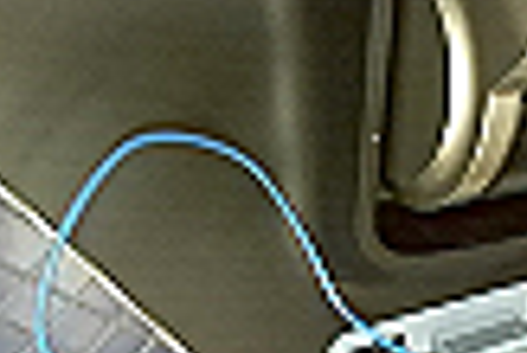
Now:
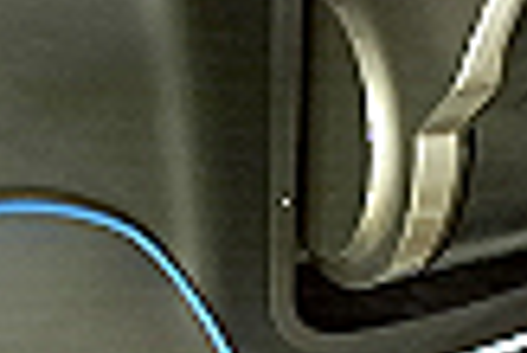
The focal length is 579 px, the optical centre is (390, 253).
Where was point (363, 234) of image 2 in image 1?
[439, 163]
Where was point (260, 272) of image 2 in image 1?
[348, 199]
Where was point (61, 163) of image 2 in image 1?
[200, 104]
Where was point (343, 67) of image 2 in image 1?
[428, 22]
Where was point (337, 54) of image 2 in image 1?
[422, 10]
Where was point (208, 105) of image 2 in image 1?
[313, 59]
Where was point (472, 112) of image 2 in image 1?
out of view
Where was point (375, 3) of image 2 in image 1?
out of view
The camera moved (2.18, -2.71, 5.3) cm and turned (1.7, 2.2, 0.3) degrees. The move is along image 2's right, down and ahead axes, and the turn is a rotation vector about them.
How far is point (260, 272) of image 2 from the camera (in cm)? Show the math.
Same point in image 1: (348, 199)
Lens distortion: small
Corrected for the turn = (348, 199) rotated by (-1.7, -2.2, -0.3) degrees = (325, 216)
Disparity in x = 325 − 260 = 65 px
Pixels from centre = 325 − 390 = -65 px
Depth = (focal length × move right − pixels from centre × move ahead) ÷ disparity = (579 × 2.18 − (-65) × 5.3) ÷ 65 = (1262.22 − (-344.5)) ÷ 65 = 1606.72 ÷ 65 = 24.7 cm
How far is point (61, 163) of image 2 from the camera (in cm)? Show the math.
Same point in image 1: (200, 104)
Lens distortion: small
Corrected for the turn = (200, 104) rotated by (-1.7, -2.2, -0.3) degrees = (176, 121)
Disparity in x = 176 − 61 = 115 px
Pixels from centre = 176 − 390 = -214 px
Depth = (focal length × move right − pixels from centre × move ahead) ÷ disparity = (579 × 2.18 − (-214) × 5.3) ÷ 115 = (1262.22 − (-1134.2)) ÷ 115 = 2396.42 ÷ 115 = 20.8 cm
